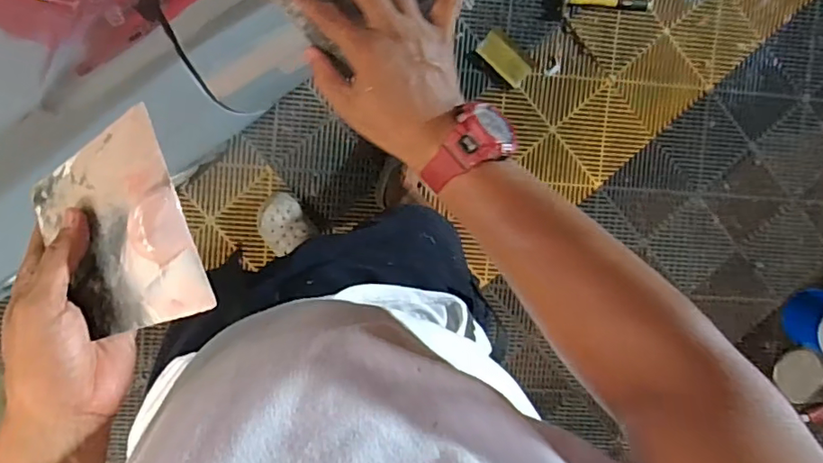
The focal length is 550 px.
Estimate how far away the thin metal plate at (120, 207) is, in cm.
36.5
